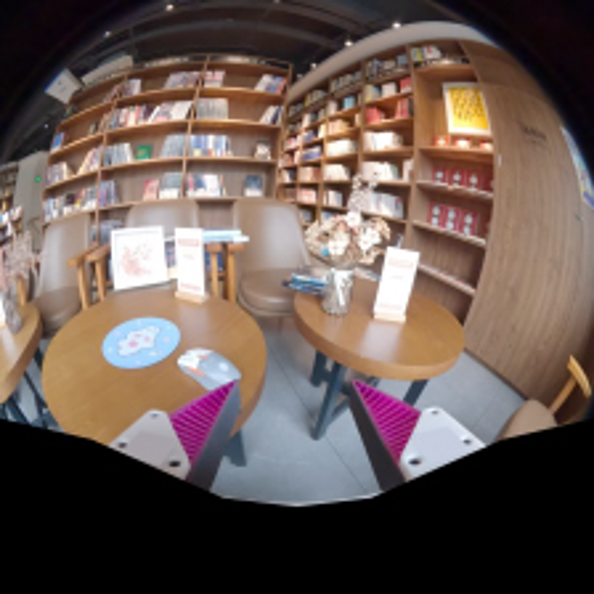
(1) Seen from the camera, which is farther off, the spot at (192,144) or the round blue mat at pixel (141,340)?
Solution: spot at (192,144)
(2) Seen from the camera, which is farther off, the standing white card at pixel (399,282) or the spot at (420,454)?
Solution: standing white card at pixel (399,282)
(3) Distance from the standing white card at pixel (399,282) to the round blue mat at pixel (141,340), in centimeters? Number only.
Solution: 69.7
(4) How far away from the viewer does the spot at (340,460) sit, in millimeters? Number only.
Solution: 703
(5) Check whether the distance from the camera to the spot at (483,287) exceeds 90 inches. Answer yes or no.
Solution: no
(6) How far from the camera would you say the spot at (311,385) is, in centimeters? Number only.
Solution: 109.1
